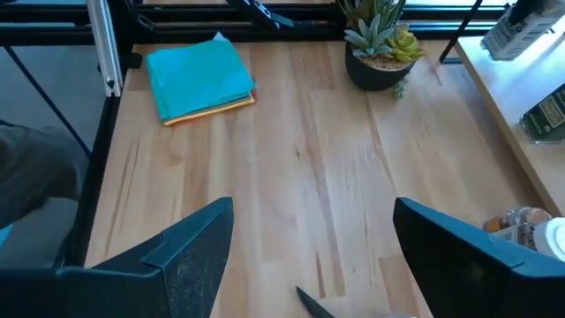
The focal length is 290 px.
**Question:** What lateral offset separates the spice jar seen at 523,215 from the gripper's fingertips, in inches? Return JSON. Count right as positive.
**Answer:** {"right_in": 9.3}

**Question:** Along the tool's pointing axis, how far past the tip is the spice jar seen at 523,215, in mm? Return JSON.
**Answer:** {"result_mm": 163}

